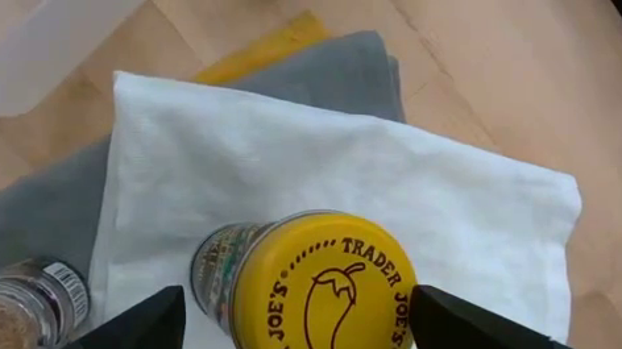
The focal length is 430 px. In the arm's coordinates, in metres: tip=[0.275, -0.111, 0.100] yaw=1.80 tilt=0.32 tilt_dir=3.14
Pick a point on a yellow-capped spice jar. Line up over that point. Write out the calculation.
Yellow-capped spice jar: pixel (332, 307)
Spot straight below the gripper: (299, 308)
Gap right in the image ≈ 0.005 m
Gap up in the image ≈ 0.003 m
Image right, in the arm's axes = (cos(yaw), sin(yaw)) = (cos(1.80), sin(1.80)) = (-0.227, 0.974)
Image up, in the arm's axes = (-sin(yaw), cos(yaw)) = (-0.974, -0.227)
Move = gap right × image right + gap up × image up = 0.005 × (-0.227, 0.974) + 0.003 × (-0.974, -0.227) = (-0.004, 0.004) m
New position = tip + move = (0.275, -0.111) + (-0.004, 0.004) = (0.271, -0.107) m
Length of the move = √((-0.004)² + 0.004²) = 0.006 m
Lined up to begin with (within 0.02 m)? 0.006 < 0.02, so yes
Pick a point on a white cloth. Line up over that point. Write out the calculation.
White cloth: pixel (232, 142)
Spot straight below the gripper: (299, 308)
Gap right in the image ≈ -0.016 m
Gap up in the image ≈ 0.055 m
Image right, in the arm's axes = (cos(yaw), sin(yaw)) = (cos(1.80), sin(1.80)) = (-0.227, 0.974)
Image up, in the arm's axes = (-sin(yaw), cos(yaw)) = (-0.974, -0.227)
Move = gap right × image right + gap up × image up = -0.016 × (-0.227, 0.974) + 0.055 × (-0.974, -0.227) = (-0.050, -0.028) m
New position = tip + move = (0.275, -0.111) + (-0.050, -0.028) = (0.225, -0.139) m
Length of the move = √((-0.050)² + (-0.028)²) = 0.057 m
Lined up to begin with (within 0.02 m)? 0.057 ≥ 0.02, so no
